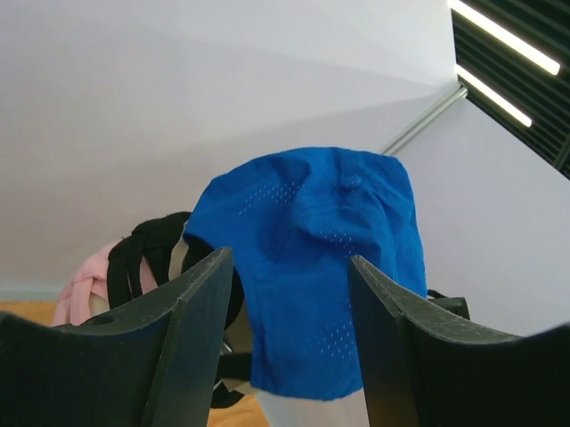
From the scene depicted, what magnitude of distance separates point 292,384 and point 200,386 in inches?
4.48

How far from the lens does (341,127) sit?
80.2cm

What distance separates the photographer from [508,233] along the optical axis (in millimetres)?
804

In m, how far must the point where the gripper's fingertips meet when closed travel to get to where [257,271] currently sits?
0.084

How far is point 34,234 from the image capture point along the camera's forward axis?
56.0 centimetres

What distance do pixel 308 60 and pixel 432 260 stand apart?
1.853 feet

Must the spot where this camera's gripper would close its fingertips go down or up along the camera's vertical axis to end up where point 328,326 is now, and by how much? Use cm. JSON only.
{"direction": "down", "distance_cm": 4.8}

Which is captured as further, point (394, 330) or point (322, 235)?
point (322, 235)

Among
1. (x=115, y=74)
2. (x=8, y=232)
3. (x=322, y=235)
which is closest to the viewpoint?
(x=322, y=235)

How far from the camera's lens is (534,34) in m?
2.365

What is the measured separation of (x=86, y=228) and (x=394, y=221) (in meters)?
0.569

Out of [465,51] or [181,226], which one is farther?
[465,51]

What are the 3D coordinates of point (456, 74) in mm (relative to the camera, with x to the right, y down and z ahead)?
(429, -368, 890)

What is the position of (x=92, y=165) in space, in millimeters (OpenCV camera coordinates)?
(-300, -78, 522)

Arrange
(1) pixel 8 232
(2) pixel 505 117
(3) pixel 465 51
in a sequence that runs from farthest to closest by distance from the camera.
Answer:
1. (2) pixel 505 117
2. (3) pixel 465 51
3. (1) pixel 8 232

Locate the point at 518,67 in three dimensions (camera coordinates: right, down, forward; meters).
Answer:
(1.843, -1.208, 2.771)

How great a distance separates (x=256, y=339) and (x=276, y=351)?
0.014 meters

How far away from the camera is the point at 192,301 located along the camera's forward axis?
3.59 inches

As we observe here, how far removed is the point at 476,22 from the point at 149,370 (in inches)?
136.18

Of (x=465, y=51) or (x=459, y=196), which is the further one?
(x=465, y=51)

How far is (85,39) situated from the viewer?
1.292 feet

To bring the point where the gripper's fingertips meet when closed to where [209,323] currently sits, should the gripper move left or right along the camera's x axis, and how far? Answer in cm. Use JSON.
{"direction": "left", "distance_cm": 2.5}

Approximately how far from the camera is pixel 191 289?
97 millimetres

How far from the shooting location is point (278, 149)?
2.423ft

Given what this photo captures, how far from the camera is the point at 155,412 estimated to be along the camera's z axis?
0.072 m

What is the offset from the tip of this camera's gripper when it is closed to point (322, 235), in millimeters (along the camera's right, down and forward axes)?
(22, -6, 76)

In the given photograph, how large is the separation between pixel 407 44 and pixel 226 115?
0.407m
